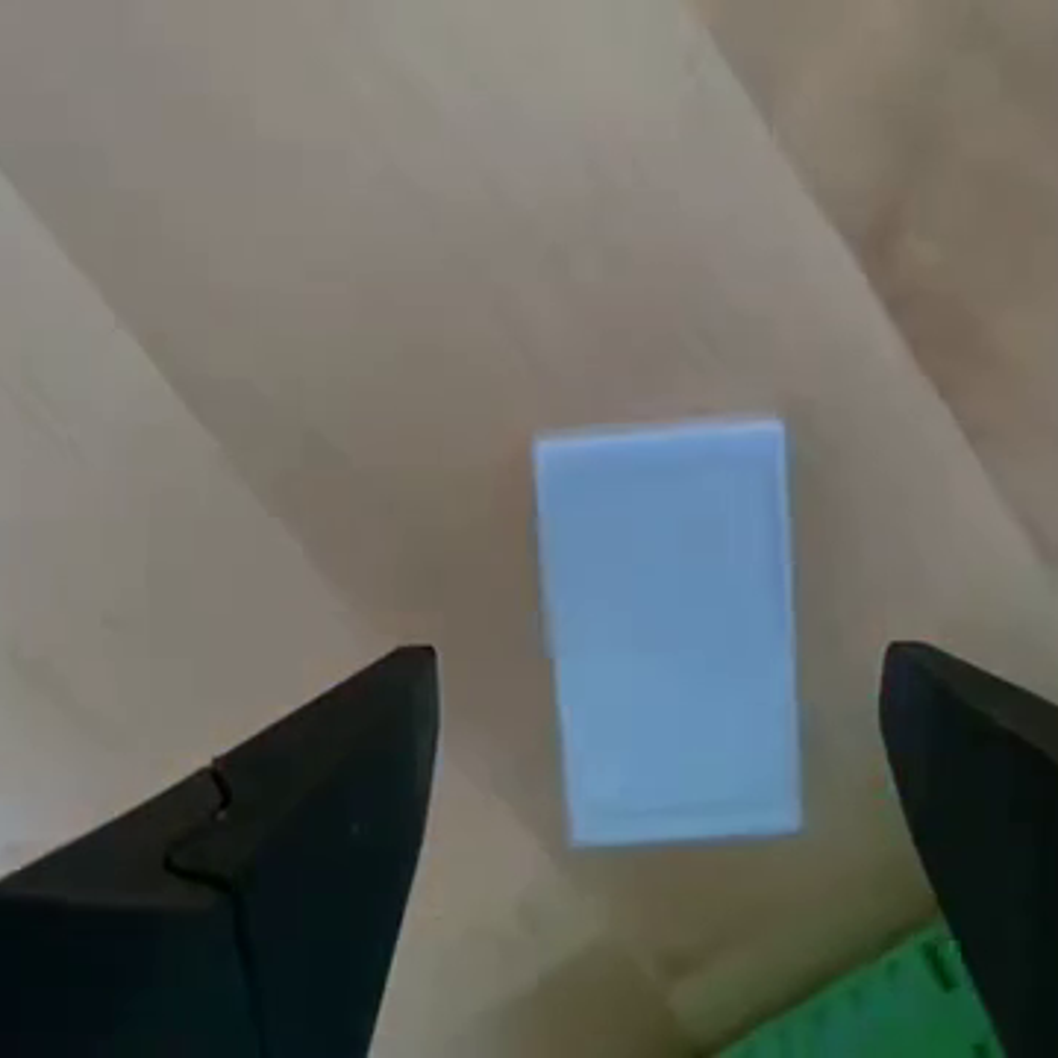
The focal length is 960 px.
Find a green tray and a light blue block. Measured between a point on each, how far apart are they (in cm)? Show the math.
Green tray: at (900, 1012), depth ≈ 15.6 cm
Light blue block: at (665, 571), depth ≈ 13.5 cm
Offset across the image ≈ 8.4 cm
Depth offset = 15.6 - 13.5 = 2.1 cm
Total distance = sqrt(offset across the image^2 + depth offset^2) = sqrt(8.4^2 + 2.1^2) = 8.7 cm
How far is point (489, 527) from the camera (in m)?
0.149
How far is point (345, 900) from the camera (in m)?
0.077
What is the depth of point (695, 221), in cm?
13.9
